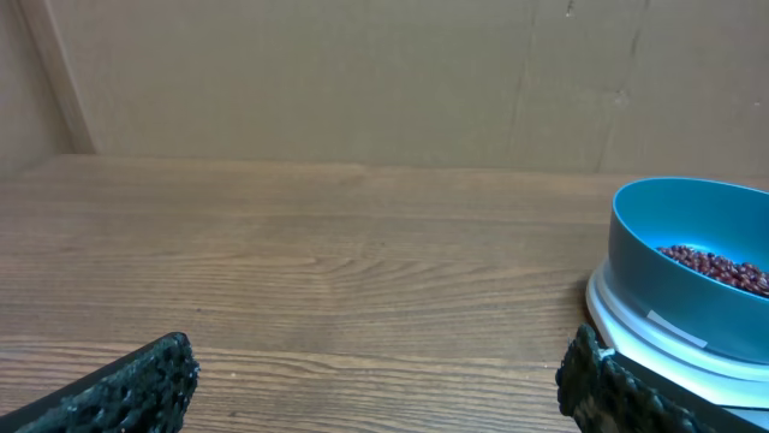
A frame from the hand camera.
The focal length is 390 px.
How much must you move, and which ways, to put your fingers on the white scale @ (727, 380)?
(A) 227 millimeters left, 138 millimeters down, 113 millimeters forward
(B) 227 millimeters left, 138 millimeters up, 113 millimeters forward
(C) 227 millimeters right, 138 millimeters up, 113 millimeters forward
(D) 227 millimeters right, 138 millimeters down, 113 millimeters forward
(D)
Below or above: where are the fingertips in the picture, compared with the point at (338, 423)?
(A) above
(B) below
(A)
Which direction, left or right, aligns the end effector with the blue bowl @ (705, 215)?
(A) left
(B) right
(B)
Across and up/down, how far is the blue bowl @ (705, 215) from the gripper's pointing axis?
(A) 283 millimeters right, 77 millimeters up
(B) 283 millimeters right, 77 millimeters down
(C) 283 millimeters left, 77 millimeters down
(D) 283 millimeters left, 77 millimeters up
(B)
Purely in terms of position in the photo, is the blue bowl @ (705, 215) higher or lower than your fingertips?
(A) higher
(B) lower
(A)
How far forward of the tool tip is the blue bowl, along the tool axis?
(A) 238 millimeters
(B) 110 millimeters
(A)
